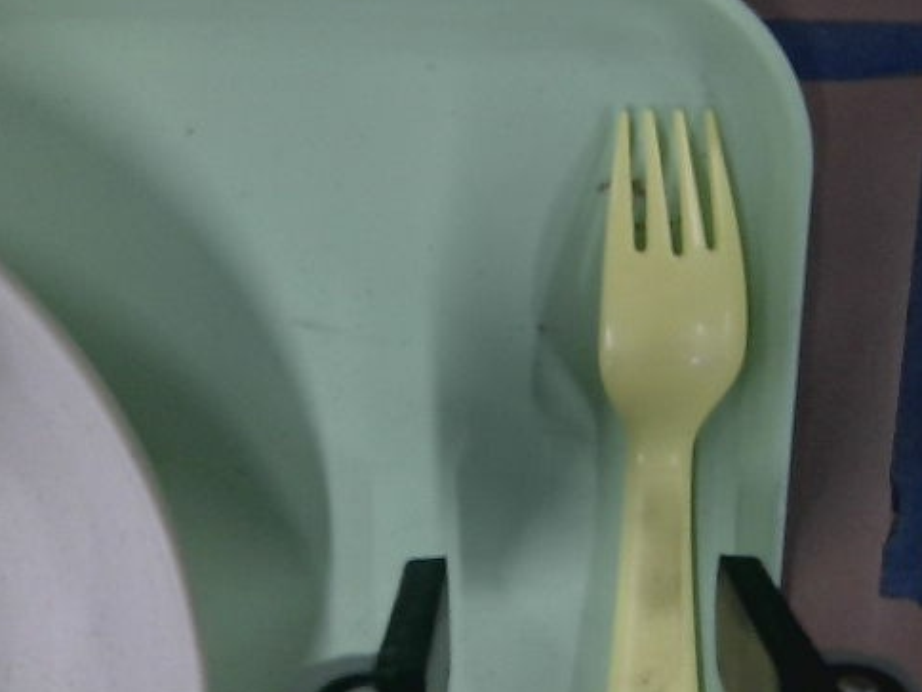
Give the two-axis move, ignoring depth, that centers the gripper on the fork near 671,342. I need it in centimeters. Round it. right 1 centimeter; up 5 centimeters
Euclidean distance, fingertips → the plate near 294,176, in centimeters? Round it. about 9 centimeters
